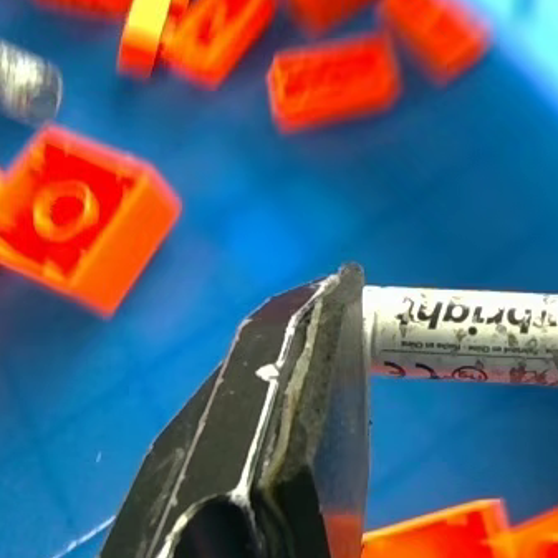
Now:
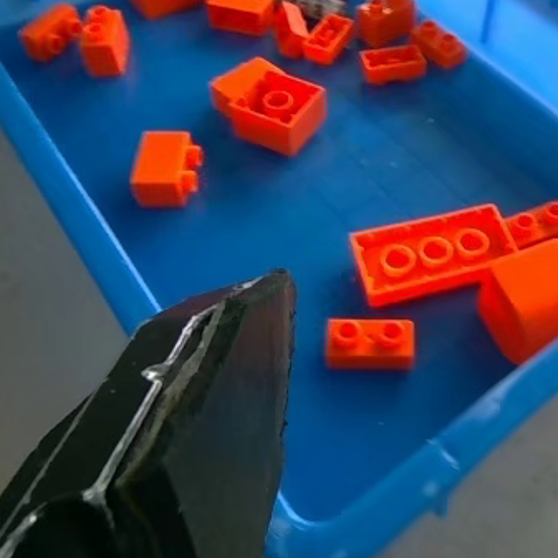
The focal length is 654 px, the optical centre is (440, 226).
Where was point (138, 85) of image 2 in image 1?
out of view
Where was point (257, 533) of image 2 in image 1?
on the gripper
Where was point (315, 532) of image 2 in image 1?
out of view
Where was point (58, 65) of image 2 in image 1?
out of view
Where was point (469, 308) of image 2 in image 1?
out of view
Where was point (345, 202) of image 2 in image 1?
hidden
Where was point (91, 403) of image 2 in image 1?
on the gripper
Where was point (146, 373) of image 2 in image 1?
on the gripper
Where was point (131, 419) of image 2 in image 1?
on the gripper
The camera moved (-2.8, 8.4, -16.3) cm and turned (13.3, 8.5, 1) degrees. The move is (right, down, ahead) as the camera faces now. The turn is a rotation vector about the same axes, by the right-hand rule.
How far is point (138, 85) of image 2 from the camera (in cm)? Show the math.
In image 1: out of view, so can't triangulate
Depth ≈ 31.1 cm
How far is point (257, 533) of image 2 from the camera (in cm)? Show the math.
In image 1: it moves with the camera, so can't triangulate
Depth ≈ 7.8 cm
